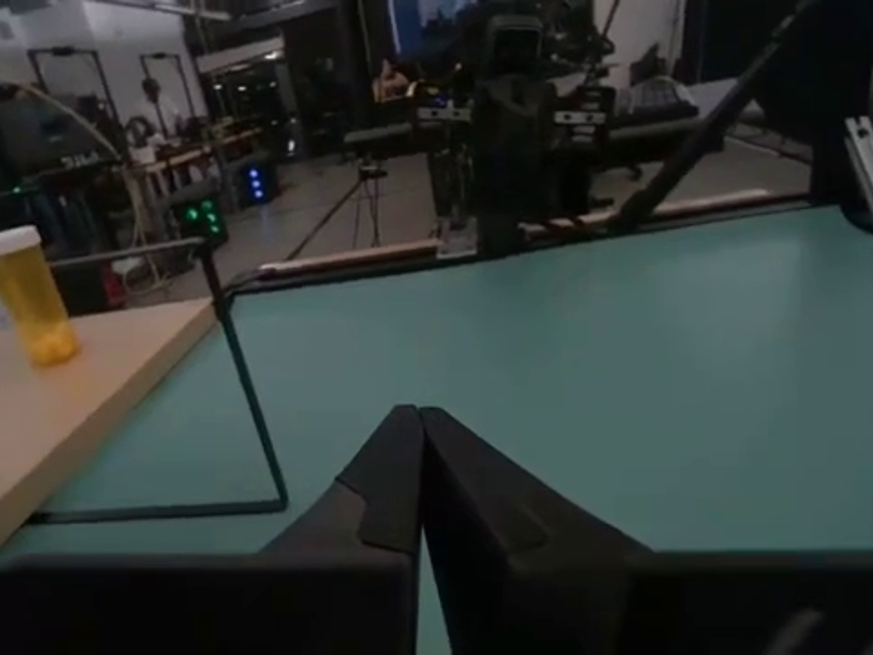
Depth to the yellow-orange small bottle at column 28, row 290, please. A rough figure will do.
0.26 meters
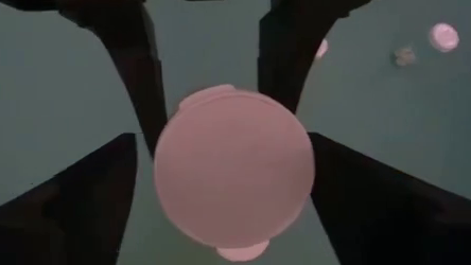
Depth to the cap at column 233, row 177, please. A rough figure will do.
0.10 meters
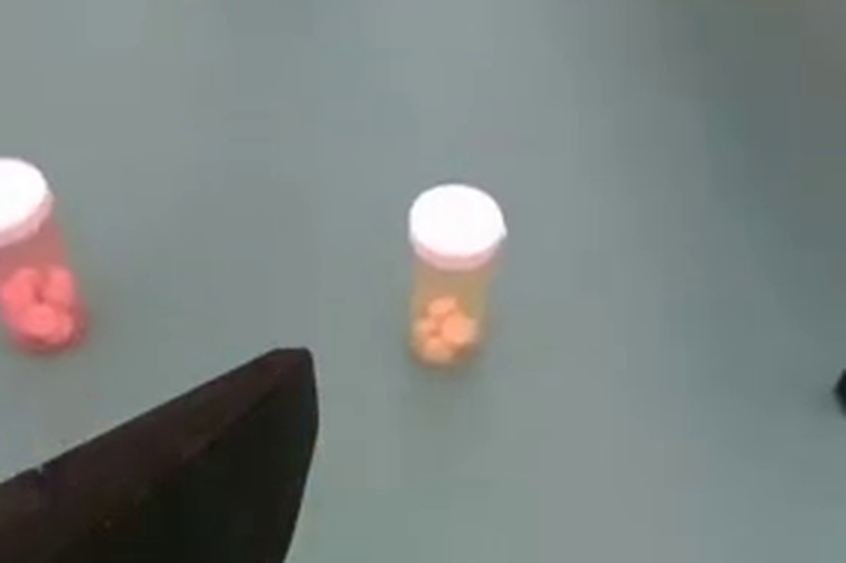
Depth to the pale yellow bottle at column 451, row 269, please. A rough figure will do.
0.27 meters
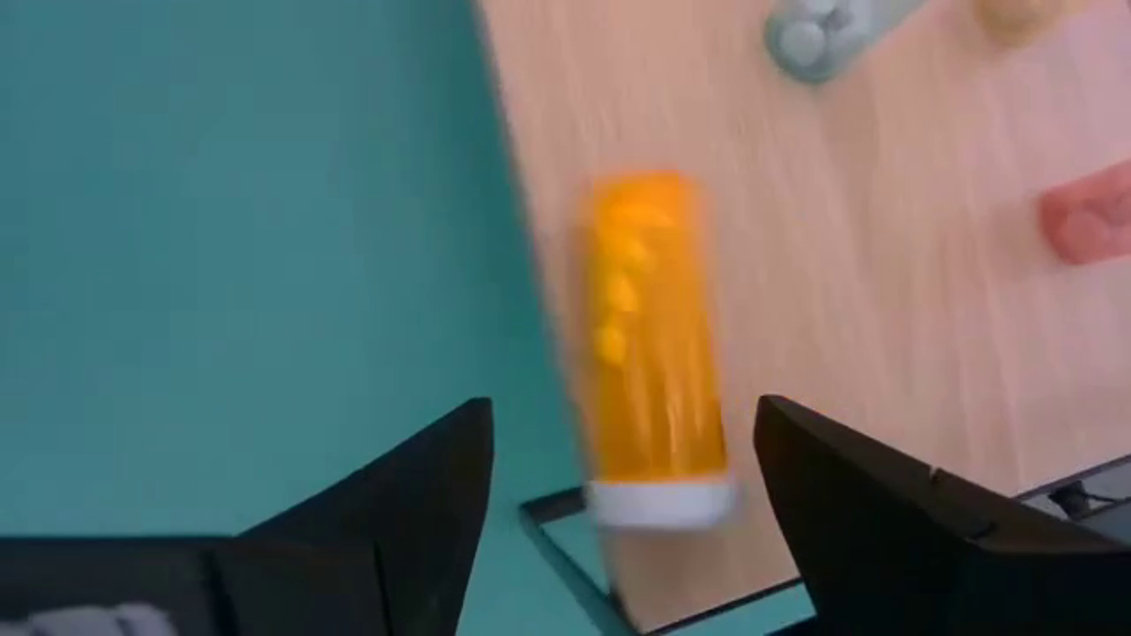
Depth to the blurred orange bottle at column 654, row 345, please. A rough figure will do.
0.11 meters
